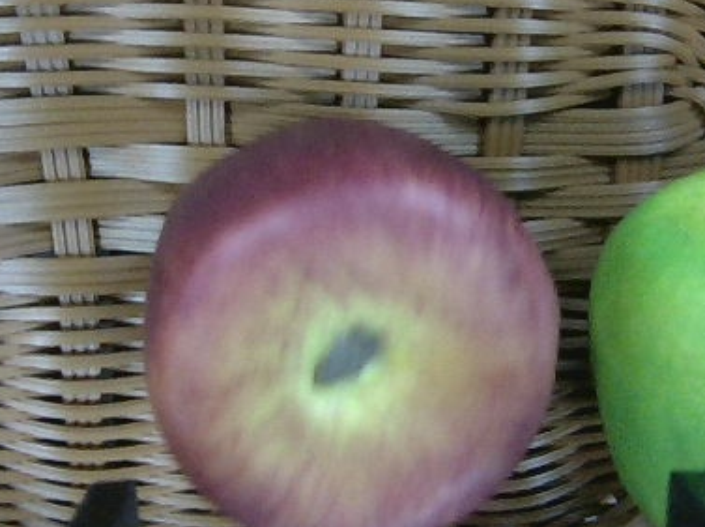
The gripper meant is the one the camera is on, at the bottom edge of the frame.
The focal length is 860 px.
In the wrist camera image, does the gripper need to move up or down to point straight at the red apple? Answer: up
